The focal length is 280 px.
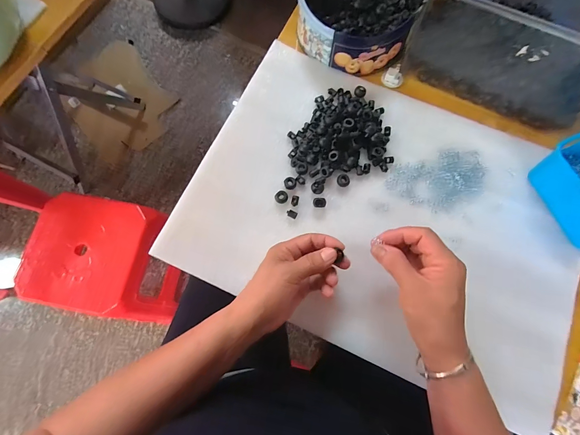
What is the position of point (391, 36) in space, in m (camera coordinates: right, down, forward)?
(0.147, -0.263, 0.413)

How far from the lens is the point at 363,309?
1.197 ft

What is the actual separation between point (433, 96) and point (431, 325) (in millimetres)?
353

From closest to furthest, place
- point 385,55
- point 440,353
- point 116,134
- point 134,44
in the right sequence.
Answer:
point 440,353 < point 385,55 < point 116,134 < point 134,44

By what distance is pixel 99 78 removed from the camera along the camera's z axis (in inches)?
42.00

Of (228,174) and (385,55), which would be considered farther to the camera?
(385,55)

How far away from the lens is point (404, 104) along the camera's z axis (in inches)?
17.37

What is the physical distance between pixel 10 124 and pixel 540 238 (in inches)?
57.14

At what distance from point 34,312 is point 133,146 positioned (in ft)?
1.95

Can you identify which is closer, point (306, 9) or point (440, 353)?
point (440, 353)

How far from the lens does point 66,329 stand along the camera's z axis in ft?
2.68

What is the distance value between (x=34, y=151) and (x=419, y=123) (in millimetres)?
1253

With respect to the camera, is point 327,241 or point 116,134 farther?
point 116,134

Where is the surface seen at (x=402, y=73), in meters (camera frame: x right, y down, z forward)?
(0.177, -0.227, 0.449)

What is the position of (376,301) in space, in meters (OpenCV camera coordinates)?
(0.110, 0.107, 0.363)

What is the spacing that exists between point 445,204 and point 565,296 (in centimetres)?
18.0

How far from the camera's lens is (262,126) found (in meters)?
0.41

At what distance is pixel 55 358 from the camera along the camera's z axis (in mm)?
802

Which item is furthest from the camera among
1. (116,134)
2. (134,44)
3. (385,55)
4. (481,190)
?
(134,44)

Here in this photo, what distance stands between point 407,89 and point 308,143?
0.630ft

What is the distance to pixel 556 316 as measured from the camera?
363 millimetres

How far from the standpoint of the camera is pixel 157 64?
3.696 ft

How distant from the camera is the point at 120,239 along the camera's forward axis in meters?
0.62
